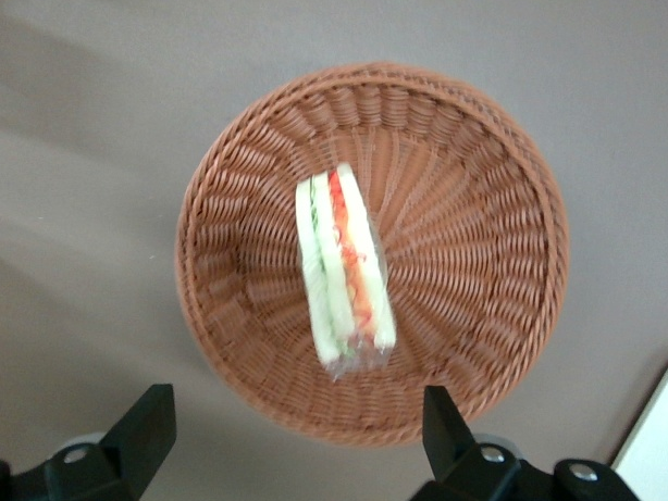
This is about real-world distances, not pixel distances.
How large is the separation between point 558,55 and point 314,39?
0.639 feet

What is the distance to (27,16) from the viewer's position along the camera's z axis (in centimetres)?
34.6

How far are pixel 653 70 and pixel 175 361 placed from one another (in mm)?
475

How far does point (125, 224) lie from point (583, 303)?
41.1 cm

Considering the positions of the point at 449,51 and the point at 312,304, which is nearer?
the point at 312,304

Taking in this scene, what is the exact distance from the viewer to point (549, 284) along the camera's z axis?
0.305 m

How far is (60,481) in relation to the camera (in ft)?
0.308

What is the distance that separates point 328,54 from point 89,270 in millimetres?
282

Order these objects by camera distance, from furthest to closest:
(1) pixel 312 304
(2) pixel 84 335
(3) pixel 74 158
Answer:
(2) pixel 84 335 → (3) pixel 74 158 → (1) pixel 312 304

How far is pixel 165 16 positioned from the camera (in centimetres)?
34.2

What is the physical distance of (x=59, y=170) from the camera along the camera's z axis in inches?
14.43

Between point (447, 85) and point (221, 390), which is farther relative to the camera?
point (221, 390)

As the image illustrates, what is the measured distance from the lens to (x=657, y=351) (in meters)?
0.374

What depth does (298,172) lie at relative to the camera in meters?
0.345

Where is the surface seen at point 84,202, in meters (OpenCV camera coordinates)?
(-0.220, -0.042, 0.371)

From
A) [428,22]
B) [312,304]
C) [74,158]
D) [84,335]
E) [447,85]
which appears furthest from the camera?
[84,335]

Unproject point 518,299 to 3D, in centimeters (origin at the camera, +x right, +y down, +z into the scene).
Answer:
(14.5, 3.9, 33.1)

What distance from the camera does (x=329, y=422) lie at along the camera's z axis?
34.4 cm

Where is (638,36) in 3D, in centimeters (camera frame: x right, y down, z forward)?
(23.7, -16.7, 33.1)

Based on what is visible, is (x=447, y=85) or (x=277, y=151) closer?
(x=447, y=85)

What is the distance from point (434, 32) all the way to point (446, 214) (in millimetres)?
146

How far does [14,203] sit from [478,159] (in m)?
0.398

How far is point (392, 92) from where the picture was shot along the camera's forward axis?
298mm
